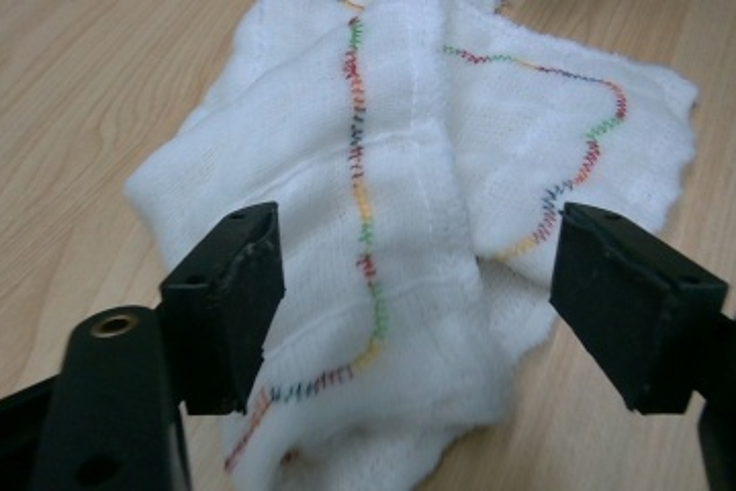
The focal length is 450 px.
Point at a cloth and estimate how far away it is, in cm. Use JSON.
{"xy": [420, 121], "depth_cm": 14.2}
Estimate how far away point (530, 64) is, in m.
0.174
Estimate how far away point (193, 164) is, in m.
0.145
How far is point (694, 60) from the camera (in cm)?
18.6
